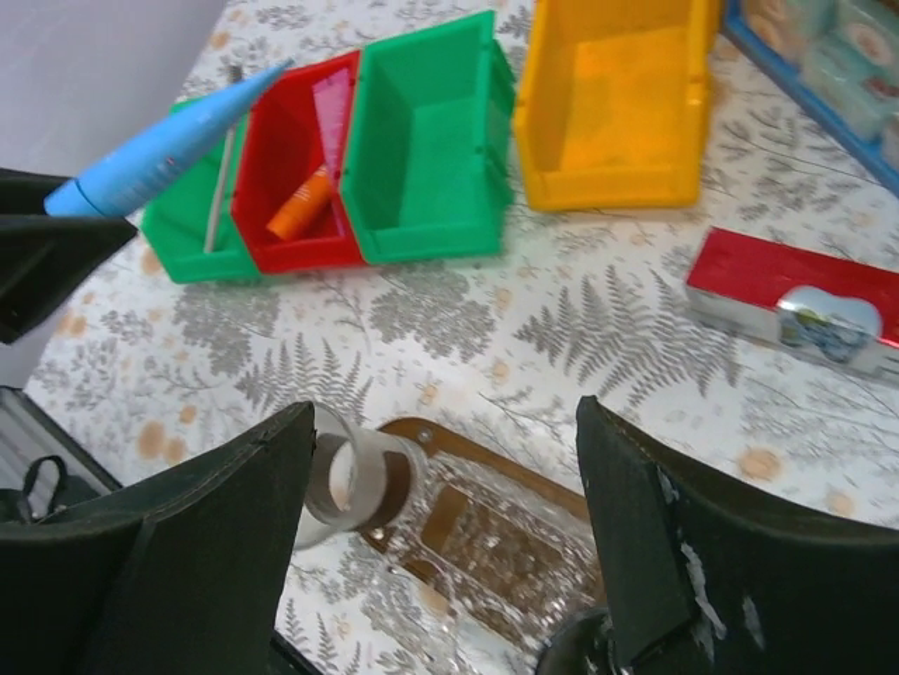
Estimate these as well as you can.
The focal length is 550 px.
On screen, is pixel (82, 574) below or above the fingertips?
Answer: below
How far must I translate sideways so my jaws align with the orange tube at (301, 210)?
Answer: left 13.6 cm
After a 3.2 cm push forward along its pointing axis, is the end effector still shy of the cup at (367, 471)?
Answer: yes
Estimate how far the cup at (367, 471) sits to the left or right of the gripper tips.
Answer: left 4.5 cm
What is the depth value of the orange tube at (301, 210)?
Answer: 50.4 cm
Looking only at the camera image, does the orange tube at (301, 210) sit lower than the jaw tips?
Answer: no
